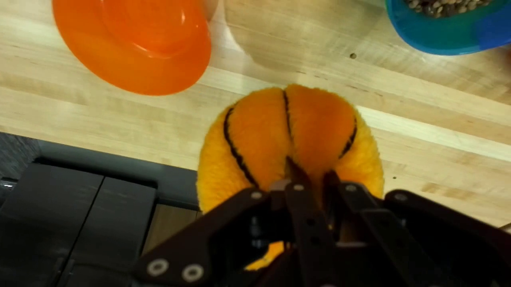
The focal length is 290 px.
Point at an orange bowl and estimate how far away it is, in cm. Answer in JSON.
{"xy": [159, 67], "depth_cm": 28.7}
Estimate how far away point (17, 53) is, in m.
0.307
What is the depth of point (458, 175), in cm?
42.9
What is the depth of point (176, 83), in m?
0.275
